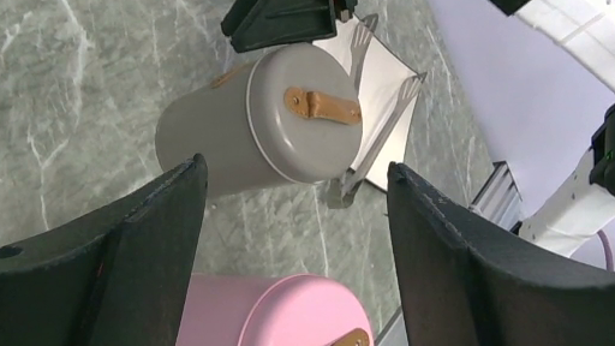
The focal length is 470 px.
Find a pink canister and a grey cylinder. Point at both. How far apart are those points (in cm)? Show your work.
Pink canister: pixel (261, 339), depth ≈ 28.0 cm
Grey cylinder: pixel (252, 123), depth ≈ 32.8 cm
Offset in the image plane ≈ 12.9 cm
Depth offset = 32.8 - 28.0 = 4.8 cm
Straight-line distance = √(offset in the image plane² + depth offset²) = √(12.9² + 4.8²) = 13.8 cm
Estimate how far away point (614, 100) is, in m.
0.791
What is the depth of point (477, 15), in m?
0.878
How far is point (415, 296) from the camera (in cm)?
10.9
